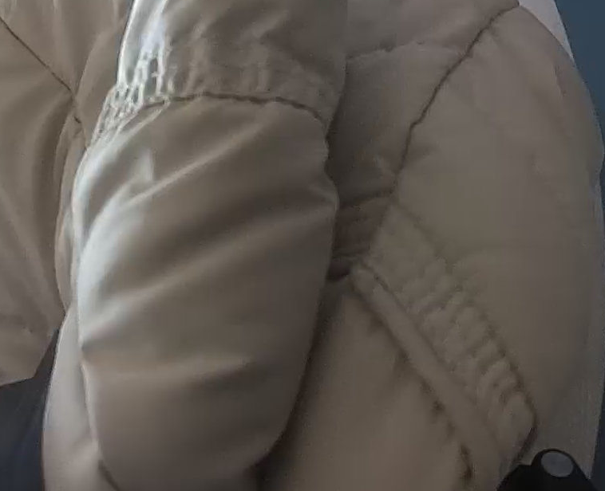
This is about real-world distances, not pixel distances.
What is the distance between the spot at pixel column 209, row 178 and the spot at pixel column 280, row 28, measured point to point? Reply in plain English.
Looks like 2.7 cm.
Measured from the camera, is the spot at pixel column 295, row 253 farther than the spot at pixel column 5, row 47? (yes/no)
No
If you stretched a string from the spot at pixel column 49, row 60 straight to the spot at pixel column 5, row 43, how long would it be? Reply in plain English.
About 2.8 cm, straight-line.
Taking depth into account, what's the distance between the spot at pixel column 295, row 253 and the spot at pixel column 5, row 47? Reply in plain English.
The distance is about 12.3 cm.
Is the spot at pixel column 209, row 178 less than 3.6 cm away from where the picture was taken? (yes/no)
No
When you look at this photo, can you tell me which of the two, the spot at pixel column 5, row 43 or the spot at pixel column 227, row 155, is positioned farther away from the camera that took it? Reply in plain English.
That's the spot at pixel column 5, row 43.
Does the spot at pixel column 280, row 28 appear closer to the camera than the spot at pixel column 49, row 60 in this picture? (yes/no)
Yes
